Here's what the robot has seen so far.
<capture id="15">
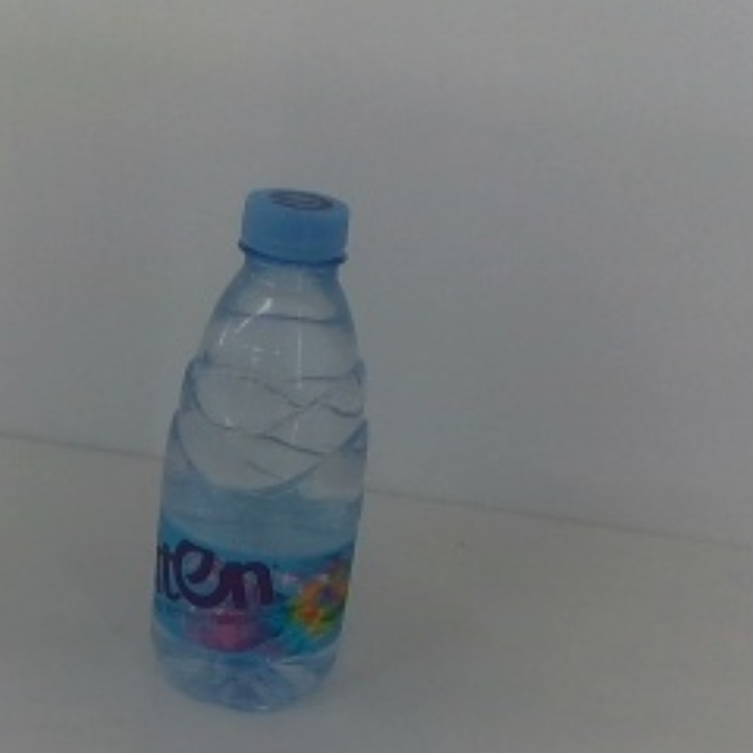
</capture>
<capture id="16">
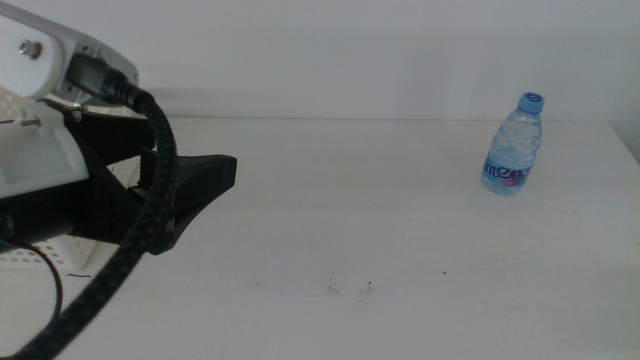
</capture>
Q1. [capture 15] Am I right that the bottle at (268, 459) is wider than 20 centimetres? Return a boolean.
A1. False

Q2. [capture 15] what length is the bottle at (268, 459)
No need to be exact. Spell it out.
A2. Seventeen centimetres

